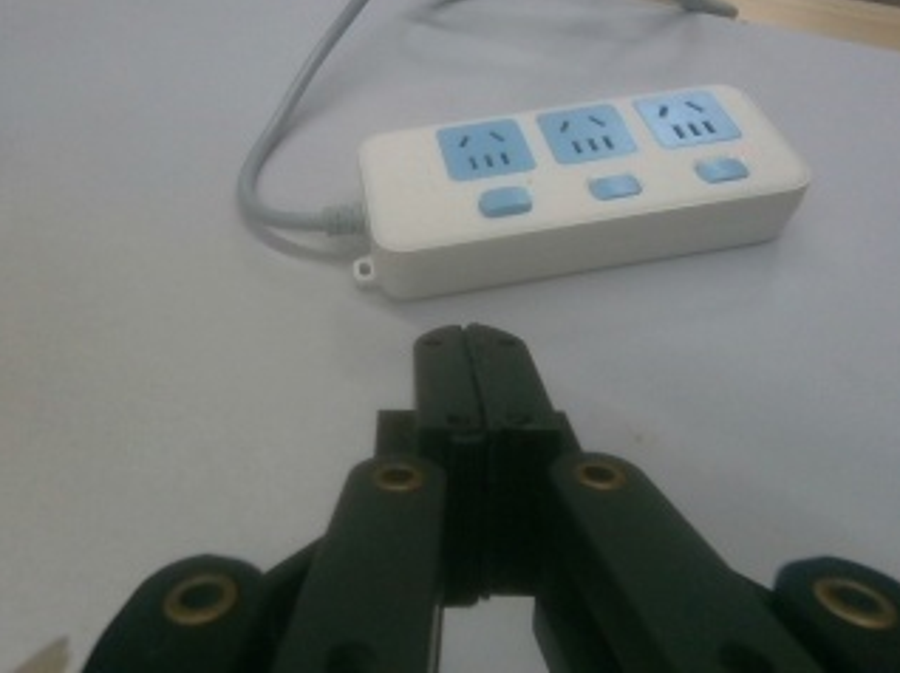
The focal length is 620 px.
[INFO] the power strip longest dimension: 6.5 inches
[INFO] distance camera to the power strip: 8.9 inches
